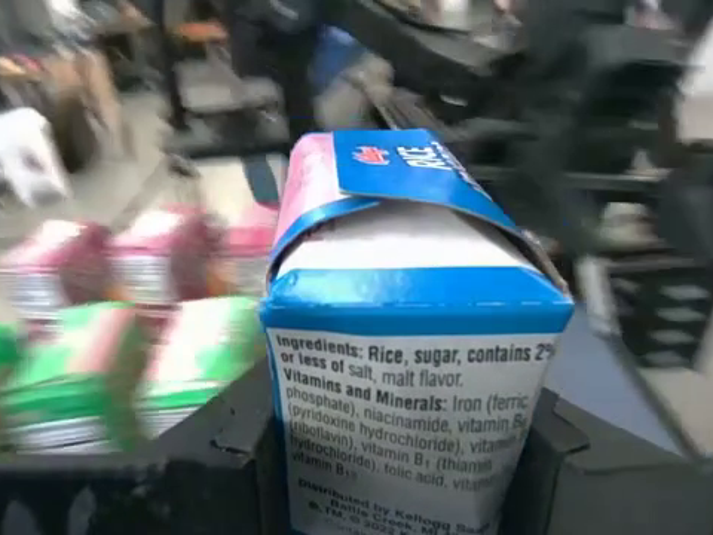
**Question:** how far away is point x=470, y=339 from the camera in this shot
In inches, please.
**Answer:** approximately 2.4 in

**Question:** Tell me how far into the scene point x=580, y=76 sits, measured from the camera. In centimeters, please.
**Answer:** approximately 32.6 cm

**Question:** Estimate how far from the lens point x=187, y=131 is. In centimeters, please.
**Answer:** approximately 109.6 cm

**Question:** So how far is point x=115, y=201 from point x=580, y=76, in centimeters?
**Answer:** approximately 368.7 cm

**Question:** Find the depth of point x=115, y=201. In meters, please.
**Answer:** approximately 3.446 m

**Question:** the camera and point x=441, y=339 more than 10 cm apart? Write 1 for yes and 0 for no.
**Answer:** 0

